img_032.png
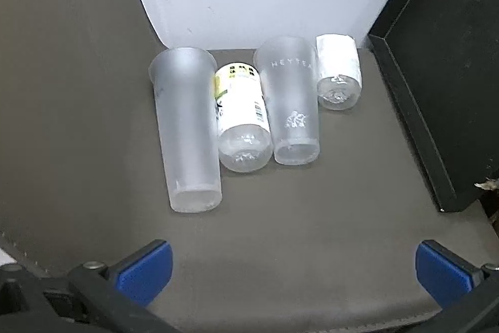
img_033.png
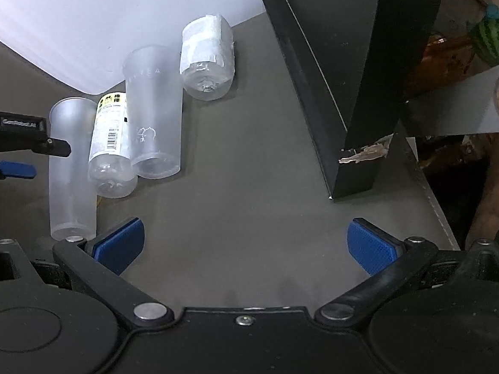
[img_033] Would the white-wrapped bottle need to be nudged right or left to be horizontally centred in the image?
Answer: right
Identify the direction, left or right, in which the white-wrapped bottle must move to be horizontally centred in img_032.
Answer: left
